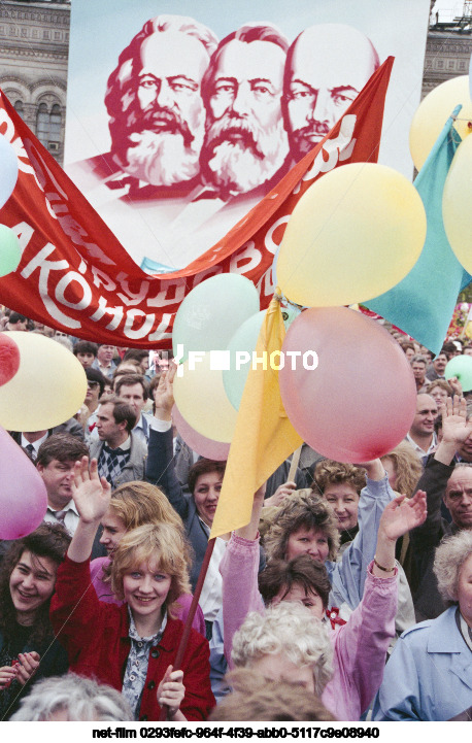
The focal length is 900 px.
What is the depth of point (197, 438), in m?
3.10
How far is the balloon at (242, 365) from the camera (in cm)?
256.6
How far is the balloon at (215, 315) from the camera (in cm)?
291.0
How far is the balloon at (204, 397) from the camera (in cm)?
283.4
